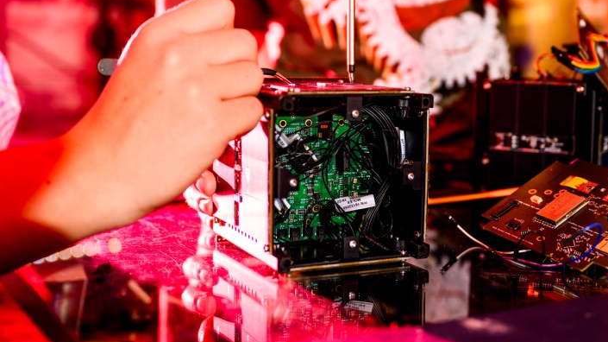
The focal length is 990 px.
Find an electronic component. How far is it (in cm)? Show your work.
Pixel: (329, 177)
Edge pixels: (214, 225), (428, 134)
Apparent span = √((428 − 214)² + (225 − 134)²) = 233 px
Actual span ≈ 14.2 cm
Distance from the camera = focal length × actual span ÷ apparent span = 990 × 14.2 ÷ 233 = 60.3 cm
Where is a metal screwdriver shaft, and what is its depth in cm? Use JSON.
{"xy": [350, 26], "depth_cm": 66.7}
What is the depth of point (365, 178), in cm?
62.1
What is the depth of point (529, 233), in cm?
61.9
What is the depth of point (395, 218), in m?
0.63
